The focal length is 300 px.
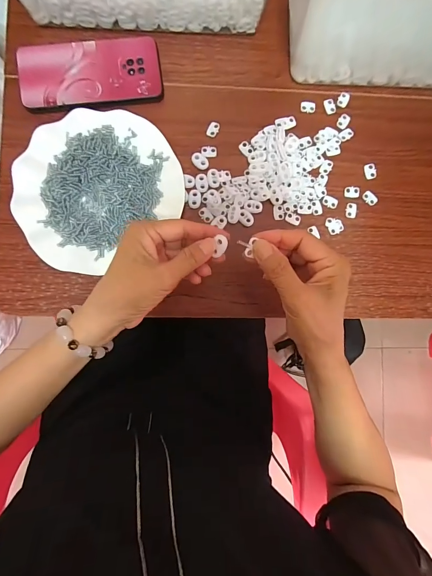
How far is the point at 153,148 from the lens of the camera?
1.151 feet

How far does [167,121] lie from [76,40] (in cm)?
15.5

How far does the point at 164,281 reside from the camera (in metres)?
0.250

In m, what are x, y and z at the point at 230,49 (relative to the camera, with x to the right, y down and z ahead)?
(0.019, -0.305, 0.386)

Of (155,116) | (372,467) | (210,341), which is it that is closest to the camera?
(372,467)

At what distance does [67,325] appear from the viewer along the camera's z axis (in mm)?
247

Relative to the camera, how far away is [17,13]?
37.2 cm

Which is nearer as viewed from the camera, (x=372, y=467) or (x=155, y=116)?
(x=372, y=467)

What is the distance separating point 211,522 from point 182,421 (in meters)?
0.112

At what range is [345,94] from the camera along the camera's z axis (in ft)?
1.265

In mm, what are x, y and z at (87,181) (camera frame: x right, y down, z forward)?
(-149, -124, 350)

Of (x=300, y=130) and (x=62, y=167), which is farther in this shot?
(x=300, y=130)

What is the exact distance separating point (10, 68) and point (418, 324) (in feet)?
3.547

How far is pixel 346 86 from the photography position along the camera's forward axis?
0.387 metres

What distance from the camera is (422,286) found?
1.262 ft

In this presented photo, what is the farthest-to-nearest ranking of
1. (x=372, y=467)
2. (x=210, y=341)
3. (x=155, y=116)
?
(x=210, y=341), (x=155, y=116), (x=372, y=467)

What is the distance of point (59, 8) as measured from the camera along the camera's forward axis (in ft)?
1.137

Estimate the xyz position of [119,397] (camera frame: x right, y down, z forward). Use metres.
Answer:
(-0.134, 0.151, 0.417)

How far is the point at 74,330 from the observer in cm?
24.7

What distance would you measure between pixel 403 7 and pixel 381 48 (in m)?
0.046

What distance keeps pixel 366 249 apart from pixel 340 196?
0.075m

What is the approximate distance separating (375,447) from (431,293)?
0.203 metres

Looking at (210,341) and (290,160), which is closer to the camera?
(290,160)
